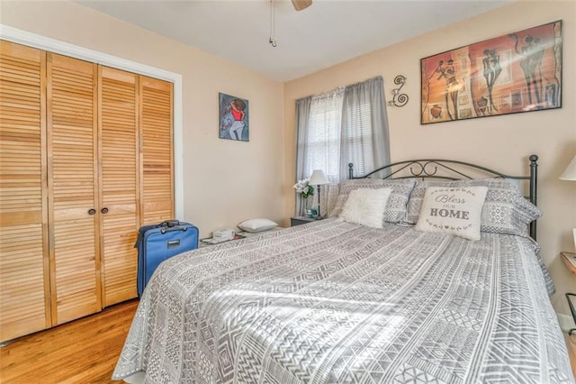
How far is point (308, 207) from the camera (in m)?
3.280
